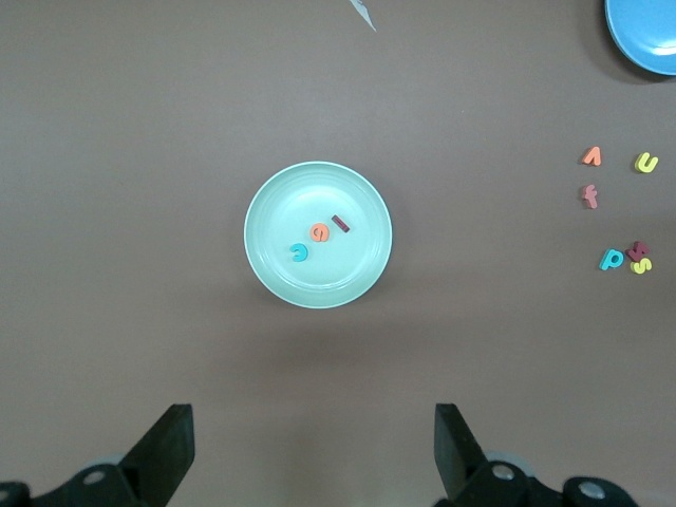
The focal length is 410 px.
With respect to the gripper tips, the lateral displacement of the green plate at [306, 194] is 3.7 centimetres left.
The forward offset of the green plate from the gripper's fingertips along the tool axis is 40.4 centimetres.
